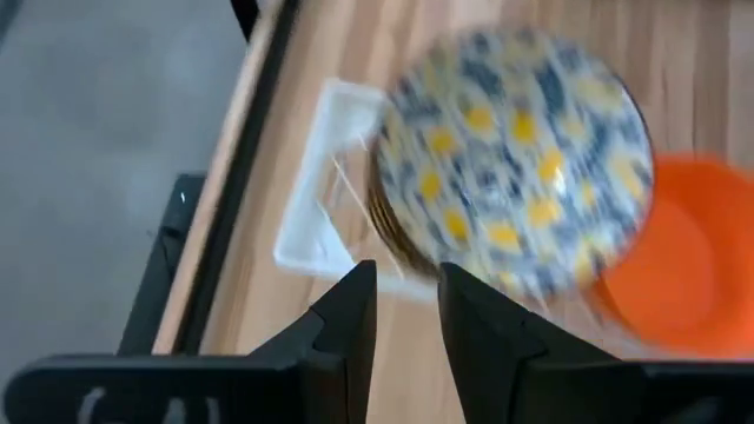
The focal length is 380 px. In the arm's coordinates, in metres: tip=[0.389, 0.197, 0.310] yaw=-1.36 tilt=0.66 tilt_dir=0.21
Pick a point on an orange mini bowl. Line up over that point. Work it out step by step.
Orange mini bowl: pixel (676, 290)
Going straight down, the gripper lands at: (390, 322)
Offset right in the picture ≈ 0.201 m
Offset up in the picture ≈ 0.016 m
Picture right, in the arm's axes = (cos(yaw), sin(yaw)) = (cos(-1.36), sin(-1.36)) = (0.209, -0.978)
Picture up, in the arm's axes = (-sin(yaw), cos(yaw)) = (0.978, 0.209)
Move = offset right × picture right + offset up × picture up = 0.201 × (0.209, -0.978) + 0.016 × (0.978, 0.209) = (0.058, -0.193) m
Goal = tip + move = (0.389, 0.197) + (0.058, -0.193) = (0.447, 0.004) m
Distance to move = √(0.058² + (-0.193)²) = 0.202 m
Lined up before moving (within 0.02 m)? 0.202 ≥ 0.02, so no
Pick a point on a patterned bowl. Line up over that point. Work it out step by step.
Patterned bowl: pixel (514, 152)
Going straight down, the gripper lands at: (390, 322)
Offset right in the picture ≈ 0.060 m
Offset up in the picture ≈ 0.077 m
Picture right, in the arm's axes = (cos(yaw), sin(yaw)) = (cos(-1.36), sin(-1.36)) = (0.209, -0.978)
Picture up, in the arm's axes = (-sin(yaw), cos(yaw)) = (0.978, 0.209)
Move = offset right × picture right + offset up × picture up = 0.060 × (0.209, -0.978) + 0.077 × (0.978, 0.209) = (0.088, -0.043) m
Goal = tip + move = (0.389, 0.197) + (0.088, -0.043) = (0.477, 0.154) m
Distance to move = √(0.088² + (-0.043)²) = 0.098 m
Lined up before moving (within 0.02 m)? 0.098 ≥ 0.02, so no
